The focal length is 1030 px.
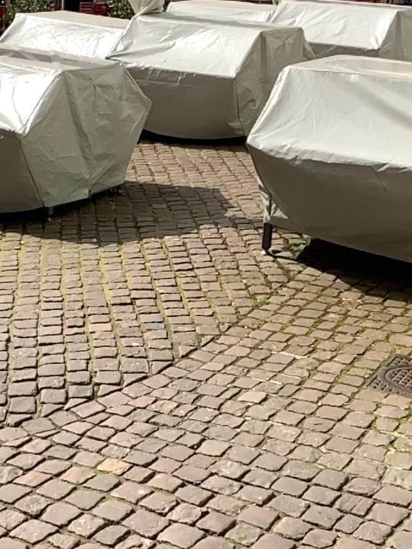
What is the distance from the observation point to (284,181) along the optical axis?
4910 millimetres

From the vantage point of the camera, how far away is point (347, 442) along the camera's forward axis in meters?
3.50

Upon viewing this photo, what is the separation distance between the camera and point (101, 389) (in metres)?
3.94

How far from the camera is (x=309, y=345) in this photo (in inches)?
171

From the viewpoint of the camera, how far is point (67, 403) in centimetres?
382

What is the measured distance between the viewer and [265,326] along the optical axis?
14.9ft

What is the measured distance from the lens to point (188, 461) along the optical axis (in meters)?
3.37
